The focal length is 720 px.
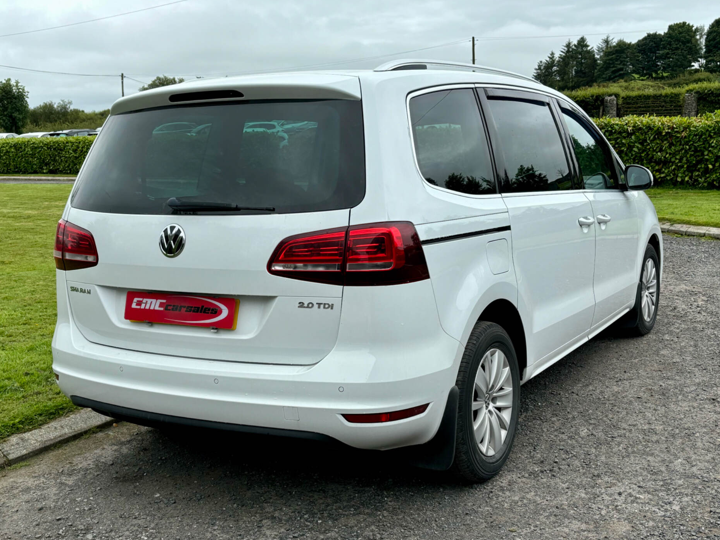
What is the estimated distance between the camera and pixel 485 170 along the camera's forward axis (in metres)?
3.46

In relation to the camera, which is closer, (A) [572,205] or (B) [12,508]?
(B) [12,508]

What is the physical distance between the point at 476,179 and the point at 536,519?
59.6 inches

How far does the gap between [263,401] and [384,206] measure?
0.87m

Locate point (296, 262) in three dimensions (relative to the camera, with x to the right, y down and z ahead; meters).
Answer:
(-0.24, -0.03, 2.70)

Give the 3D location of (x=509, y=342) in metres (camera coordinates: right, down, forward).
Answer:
(0.71, 0.35, 3.46)

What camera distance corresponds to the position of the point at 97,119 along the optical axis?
73074 millimetres

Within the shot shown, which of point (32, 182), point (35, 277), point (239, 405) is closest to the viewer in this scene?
point (239, 405)

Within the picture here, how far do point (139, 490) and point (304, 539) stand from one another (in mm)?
936

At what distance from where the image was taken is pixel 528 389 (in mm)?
4751

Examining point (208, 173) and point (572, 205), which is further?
point (572, 205)

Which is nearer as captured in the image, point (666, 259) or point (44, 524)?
point (44, 524)

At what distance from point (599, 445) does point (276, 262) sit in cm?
212

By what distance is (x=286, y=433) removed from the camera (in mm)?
2754

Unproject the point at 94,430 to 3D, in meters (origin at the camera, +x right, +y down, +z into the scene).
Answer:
(-1.51, 0.91, 4.12)

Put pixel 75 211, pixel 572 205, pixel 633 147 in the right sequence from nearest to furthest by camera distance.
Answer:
pixel 75 211
pixel 572 205
pixel 633 147

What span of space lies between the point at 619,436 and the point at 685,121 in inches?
535

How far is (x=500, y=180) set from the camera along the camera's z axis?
11.7ft

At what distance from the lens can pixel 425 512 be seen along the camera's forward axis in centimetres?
313

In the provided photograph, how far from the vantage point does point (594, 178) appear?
187 inches

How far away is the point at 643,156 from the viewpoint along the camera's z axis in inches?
643

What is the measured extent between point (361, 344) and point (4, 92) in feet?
218

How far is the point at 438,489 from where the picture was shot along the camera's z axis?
3.34m
